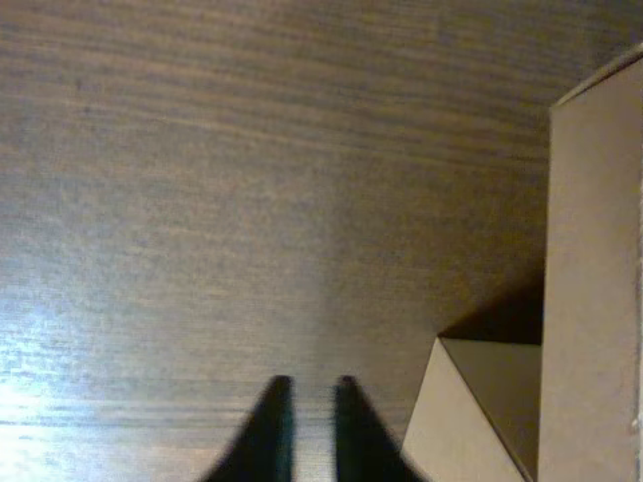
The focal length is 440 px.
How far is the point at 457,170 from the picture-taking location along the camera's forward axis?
0.200 meters

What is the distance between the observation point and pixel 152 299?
208mm

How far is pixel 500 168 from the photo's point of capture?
0.202 m

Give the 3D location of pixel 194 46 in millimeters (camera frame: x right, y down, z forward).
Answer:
(-50, -77, 171)

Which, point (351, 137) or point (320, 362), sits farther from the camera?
point (320, 362)

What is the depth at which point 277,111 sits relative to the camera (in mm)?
183

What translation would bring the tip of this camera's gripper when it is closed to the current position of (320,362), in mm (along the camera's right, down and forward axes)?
(1, 30, 136)

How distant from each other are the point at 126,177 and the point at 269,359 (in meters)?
0.113

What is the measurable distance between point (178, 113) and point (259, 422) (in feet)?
0.477

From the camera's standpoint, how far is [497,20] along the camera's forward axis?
17.9 cm

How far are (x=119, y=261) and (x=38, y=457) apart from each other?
0.430 ft

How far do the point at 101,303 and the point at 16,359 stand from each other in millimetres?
55

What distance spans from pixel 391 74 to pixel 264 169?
6.7 centimetres

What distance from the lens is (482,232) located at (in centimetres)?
21.2

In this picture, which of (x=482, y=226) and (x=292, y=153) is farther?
(x=482, y=226)

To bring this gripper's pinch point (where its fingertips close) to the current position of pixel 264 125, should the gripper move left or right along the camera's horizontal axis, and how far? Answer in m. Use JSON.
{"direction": "left", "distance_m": 0.023}

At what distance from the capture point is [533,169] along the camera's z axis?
0.668 ft

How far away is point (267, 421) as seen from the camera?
71mm

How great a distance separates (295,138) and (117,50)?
78 mm

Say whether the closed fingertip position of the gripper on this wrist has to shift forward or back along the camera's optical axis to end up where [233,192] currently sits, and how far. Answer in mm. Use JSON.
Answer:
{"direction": "forward", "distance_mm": 98}

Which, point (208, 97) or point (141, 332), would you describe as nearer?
point (208, 97)

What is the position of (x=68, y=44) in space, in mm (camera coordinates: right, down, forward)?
(-98, -76, 166)

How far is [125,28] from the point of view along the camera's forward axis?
166 millimetres

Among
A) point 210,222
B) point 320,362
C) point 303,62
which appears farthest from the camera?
point 320,362

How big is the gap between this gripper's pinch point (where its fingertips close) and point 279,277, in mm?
118

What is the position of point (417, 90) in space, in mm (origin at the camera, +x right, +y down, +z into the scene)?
(41, -64, 186)

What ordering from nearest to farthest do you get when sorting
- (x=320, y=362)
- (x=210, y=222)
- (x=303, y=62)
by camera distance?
(x=303, y=62) < (x=210, y=222) < (x=320, y=362)
